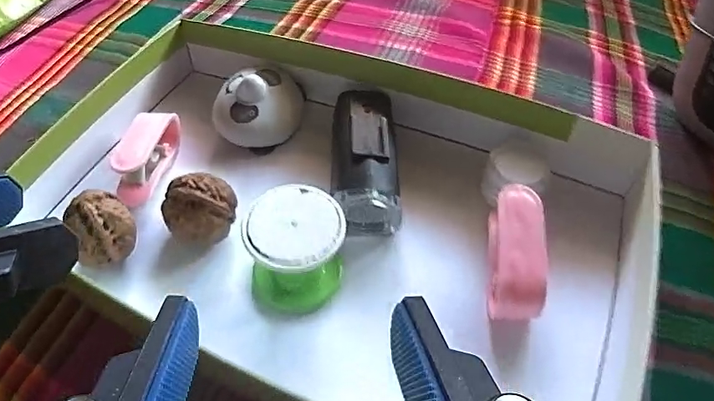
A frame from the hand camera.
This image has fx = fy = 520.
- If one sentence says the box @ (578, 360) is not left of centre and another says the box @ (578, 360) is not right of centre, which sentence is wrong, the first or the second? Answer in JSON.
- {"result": "the second"}
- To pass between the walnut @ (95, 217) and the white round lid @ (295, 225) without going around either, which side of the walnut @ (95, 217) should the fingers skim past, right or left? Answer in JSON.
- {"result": "right"}
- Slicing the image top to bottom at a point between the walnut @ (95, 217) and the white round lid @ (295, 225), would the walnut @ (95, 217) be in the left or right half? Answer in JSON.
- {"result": "left"}
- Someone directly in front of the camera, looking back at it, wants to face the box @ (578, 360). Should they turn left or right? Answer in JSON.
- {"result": "left"}
